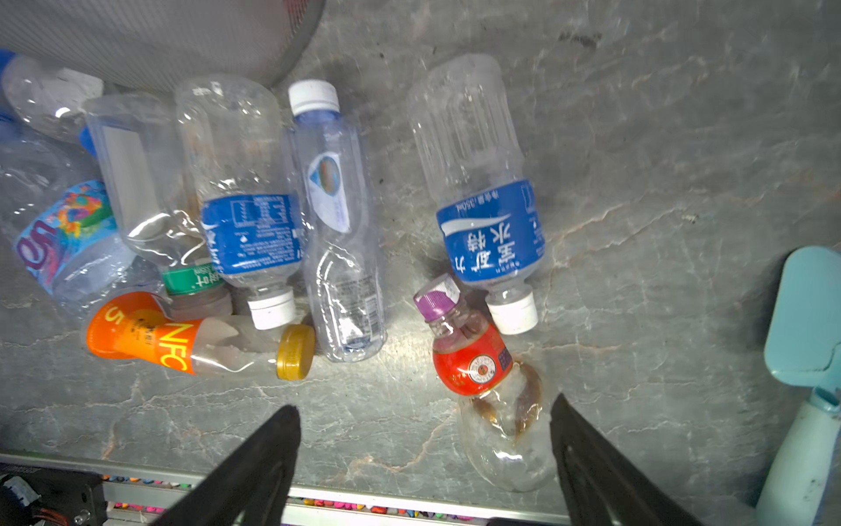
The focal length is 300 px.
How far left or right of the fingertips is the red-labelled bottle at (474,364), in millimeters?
Right by 33 millimeters
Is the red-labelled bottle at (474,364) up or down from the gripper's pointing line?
Down
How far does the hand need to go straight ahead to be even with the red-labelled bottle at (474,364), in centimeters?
Approx. 7.8 centimeters
